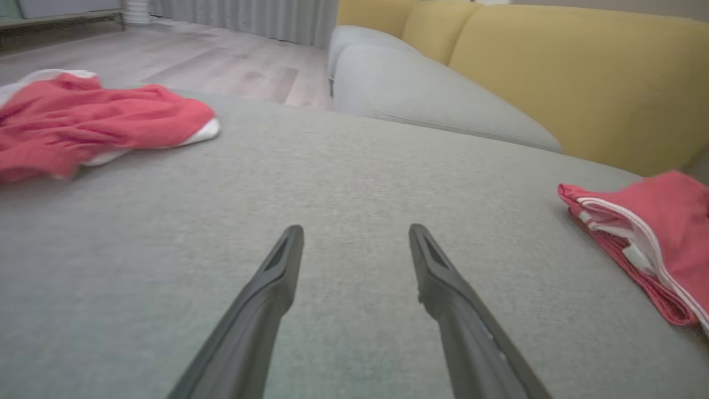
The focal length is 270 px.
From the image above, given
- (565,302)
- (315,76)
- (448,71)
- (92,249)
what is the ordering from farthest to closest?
(315,76)
(448,71)
(565,302)
(92,249)

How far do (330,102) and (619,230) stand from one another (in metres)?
1.62

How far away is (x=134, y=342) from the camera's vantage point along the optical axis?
0.397 feet

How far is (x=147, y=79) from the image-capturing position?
54.60 inches

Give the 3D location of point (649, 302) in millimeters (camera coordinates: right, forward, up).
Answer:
(233, 202, -71)

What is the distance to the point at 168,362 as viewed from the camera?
0.12m

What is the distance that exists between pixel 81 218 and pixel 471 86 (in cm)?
106.0

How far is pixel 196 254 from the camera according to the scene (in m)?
0.16

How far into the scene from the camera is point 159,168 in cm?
21.0

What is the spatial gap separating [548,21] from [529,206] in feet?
3.30

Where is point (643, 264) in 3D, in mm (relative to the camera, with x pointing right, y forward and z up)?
(240, 214, -43)

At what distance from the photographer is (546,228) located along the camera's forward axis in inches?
9.63

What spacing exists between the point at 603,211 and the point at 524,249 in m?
0.09

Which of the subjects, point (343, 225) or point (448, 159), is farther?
point (448, 159)

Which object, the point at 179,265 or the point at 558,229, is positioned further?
the point at 558,229

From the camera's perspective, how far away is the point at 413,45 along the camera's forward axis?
7.023 feet

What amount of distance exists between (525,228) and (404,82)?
25.14 inches

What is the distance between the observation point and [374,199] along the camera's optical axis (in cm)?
22.8

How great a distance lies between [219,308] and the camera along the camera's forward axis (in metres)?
0.14

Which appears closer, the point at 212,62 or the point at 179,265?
the point at 179,265

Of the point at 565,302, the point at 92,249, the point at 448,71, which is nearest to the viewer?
the point at 92,249

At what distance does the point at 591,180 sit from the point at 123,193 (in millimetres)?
530

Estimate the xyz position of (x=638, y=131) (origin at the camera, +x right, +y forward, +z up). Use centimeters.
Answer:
(68.5, 62.0, 19.7)
